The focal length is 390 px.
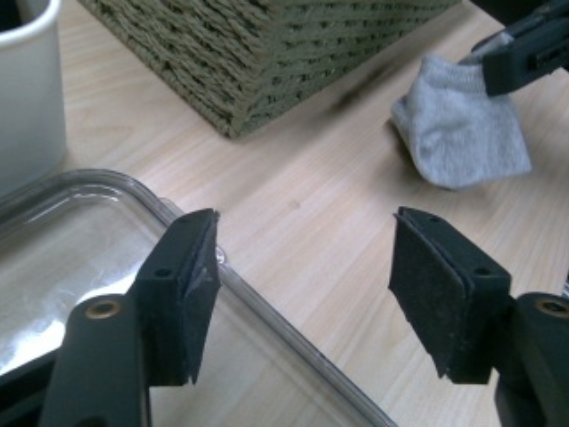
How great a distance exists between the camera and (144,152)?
0.627 ft

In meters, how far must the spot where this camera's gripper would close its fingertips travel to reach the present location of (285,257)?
0.075

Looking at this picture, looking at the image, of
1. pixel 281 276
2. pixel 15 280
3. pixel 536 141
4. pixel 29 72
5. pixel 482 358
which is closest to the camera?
pixel 482 358

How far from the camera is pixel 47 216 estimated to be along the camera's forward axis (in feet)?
0.513

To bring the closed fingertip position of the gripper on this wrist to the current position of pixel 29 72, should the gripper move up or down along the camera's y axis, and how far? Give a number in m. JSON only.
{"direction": "up", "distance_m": 0.052}

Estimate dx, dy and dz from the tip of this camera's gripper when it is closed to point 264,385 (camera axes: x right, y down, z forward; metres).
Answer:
(-0.013, 0.060, 0.038)

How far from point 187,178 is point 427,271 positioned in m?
0.137

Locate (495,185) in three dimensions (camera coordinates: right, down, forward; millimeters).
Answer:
(147, -19, 275)

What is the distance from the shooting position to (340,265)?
0.196m

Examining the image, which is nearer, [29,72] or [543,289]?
[29,72]

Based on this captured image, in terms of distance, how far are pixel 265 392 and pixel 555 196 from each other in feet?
0.878

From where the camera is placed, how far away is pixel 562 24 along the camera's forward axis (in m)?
0.185

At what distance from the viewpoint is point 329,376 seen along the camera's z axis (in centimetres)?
16.3

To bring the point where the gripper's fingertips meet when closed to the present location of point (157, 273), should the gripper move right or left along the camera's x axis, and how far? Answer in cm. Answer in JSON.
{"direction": "left", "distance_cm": 2.9}

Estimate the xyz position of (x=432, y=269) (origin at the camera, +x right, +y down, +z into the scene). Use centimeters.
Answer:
(3.1, 1.2, 8.3)

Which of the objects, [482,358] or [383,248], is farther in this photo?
[383,248]

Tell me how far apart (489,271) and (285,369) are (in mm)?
106

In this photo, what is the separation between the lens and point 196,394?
142 mm

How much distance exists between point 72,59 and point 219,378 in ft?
0.600

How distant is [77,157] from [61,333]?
8.2cm

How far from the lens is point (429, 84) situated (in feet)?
0.696

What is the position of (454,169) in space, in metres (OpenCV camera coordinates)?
(0.096, -0.025, 0.223)

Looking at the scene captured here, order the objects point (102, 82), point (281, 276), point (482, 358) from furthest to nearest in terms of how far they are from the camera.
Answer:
point (102, 82) → point (281, 276) → point (482, 358)

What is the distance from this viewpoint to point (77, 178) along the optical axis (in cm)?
16.8

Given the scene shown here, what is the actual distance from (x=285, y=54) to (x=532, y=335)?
0.163 m

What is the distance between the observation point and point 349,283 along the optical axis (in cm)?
19.2

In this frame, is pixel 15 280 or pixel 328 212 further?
pixel 328 212
